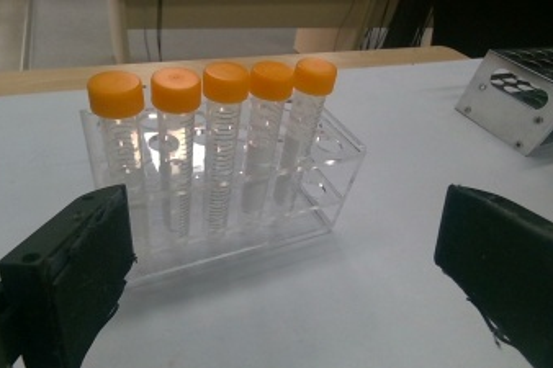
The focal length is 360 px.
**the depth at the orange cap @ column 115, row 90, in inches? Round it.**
5 in

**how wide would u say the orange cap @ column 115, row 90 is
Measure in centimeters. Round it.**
2 cm

